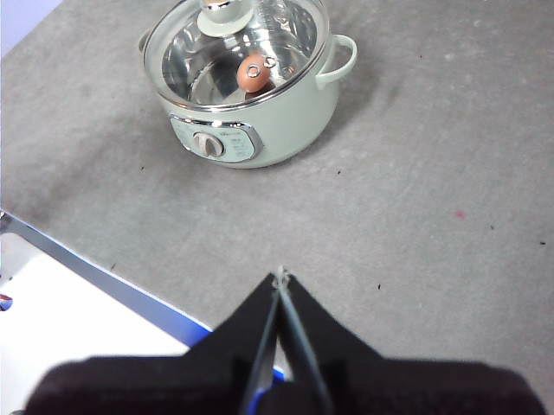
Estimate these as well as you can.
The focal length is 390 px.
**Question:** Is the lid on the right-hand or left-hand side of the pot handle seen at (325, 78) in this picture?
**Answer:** left

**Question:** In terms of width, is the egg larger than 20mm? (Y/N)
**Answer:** Y

